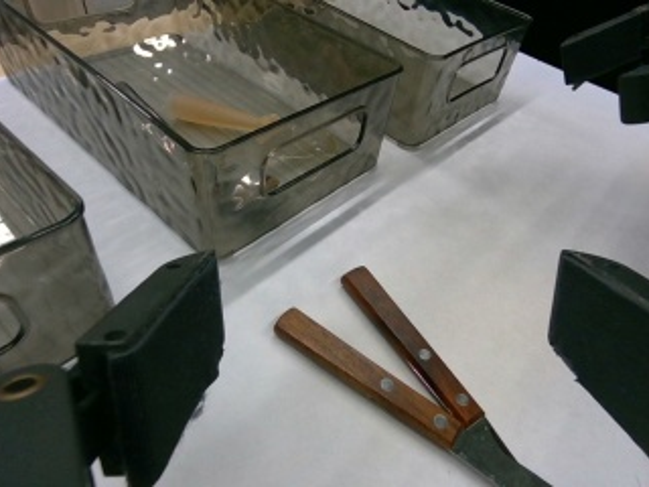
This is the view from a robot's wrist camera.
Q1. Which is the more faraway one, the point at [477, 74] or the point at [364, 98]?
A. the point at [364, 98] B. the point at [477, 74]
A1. B

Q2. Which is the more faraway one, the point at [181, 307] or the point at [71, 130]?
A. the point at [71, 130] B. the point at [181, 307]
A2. A

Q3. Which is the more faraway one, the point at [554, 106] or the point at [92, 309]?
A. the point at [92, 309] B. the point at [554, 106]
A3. B

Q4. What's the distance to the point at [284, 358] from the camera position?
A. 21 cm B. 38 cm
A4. A

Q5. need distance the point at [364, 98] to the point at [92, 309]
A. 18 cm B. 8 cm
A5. A

